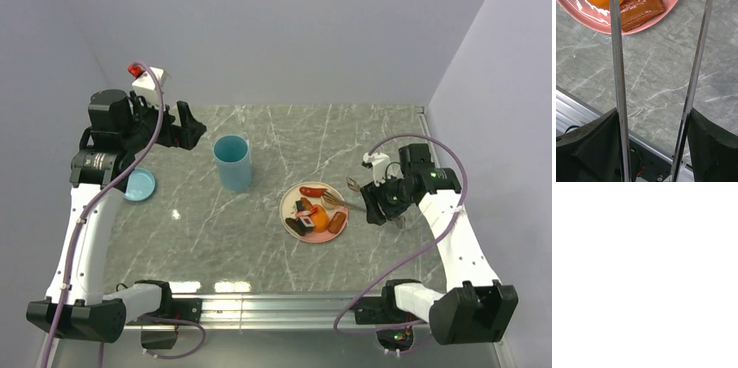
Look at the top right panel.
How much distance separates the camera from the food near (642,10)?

I'd estimate 230 mm.

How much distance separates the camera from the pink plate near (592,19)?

I'd estimate 262 mm.

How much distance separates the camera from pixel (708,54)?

I'd estimate 260 mm.

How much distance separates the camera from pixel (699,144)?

I'd estimate 90 mm.

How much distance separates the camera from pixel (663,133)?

I'd estimate 339 mm.

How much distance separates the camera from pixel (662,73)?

I'd estimate 287 mm.

